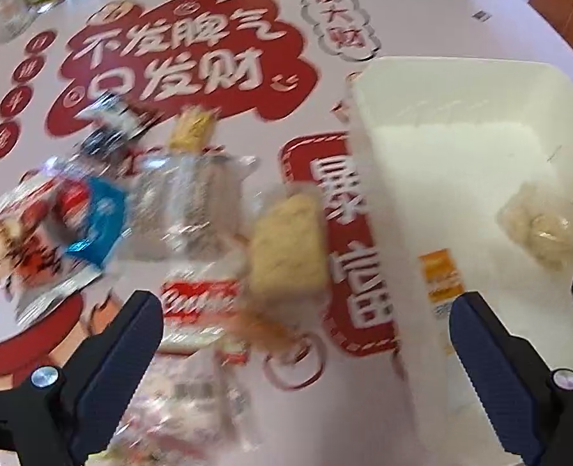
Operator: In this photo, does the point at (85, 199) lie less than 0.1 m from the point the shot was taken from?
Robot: Nope
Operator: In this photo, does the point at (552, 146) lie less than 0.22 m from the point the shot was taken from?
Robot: Nope
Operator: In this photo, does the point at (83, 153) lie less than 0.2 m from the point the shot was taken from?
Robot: Nope
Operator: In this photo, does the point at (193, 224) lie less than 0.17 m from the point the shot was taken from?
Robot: Nope
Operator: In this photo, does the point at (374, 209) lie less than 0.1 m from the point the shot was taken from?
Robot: Nope
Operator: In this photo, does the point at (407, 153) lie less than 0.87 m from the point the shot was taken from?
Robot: Yep
